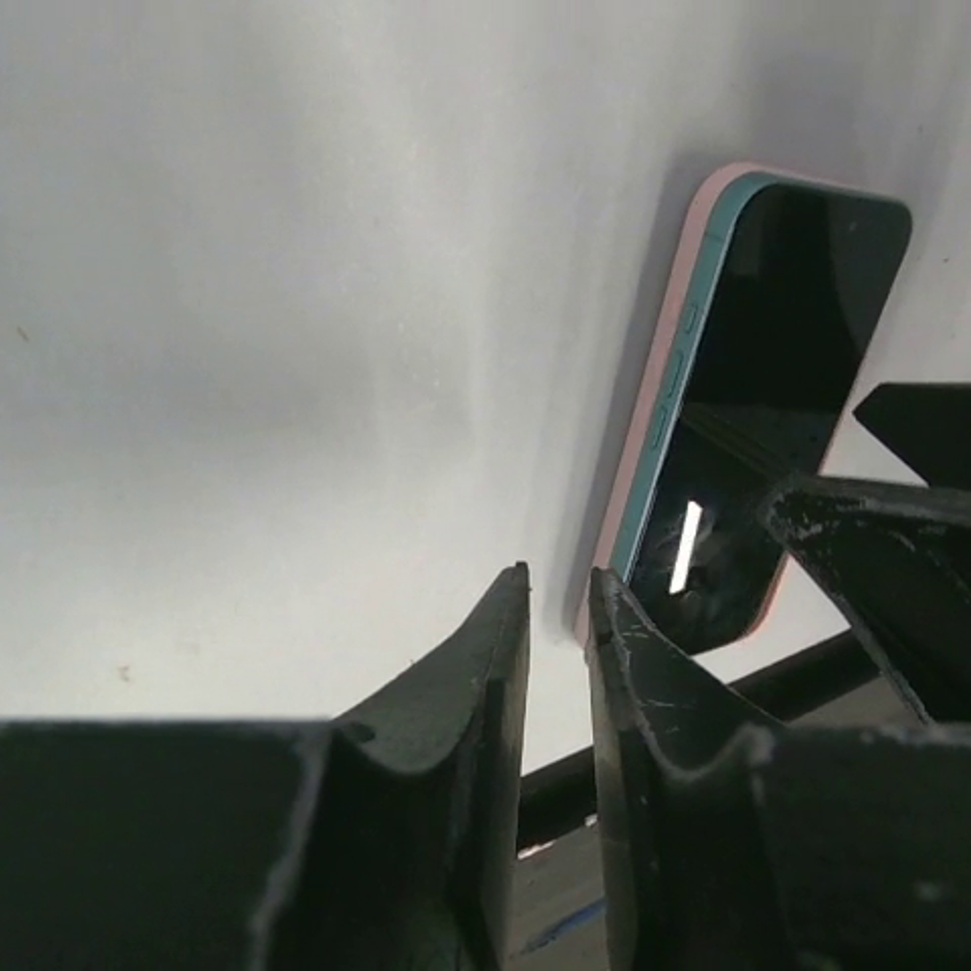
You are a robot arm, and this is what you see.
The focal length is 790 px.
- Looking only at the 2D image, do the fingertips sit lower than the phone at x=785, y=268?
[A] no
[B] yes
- B
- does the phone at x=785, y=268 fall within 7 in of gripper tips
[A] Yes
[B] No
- A
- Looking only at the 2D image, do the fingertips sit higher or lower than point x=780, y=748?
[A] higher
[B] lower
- A
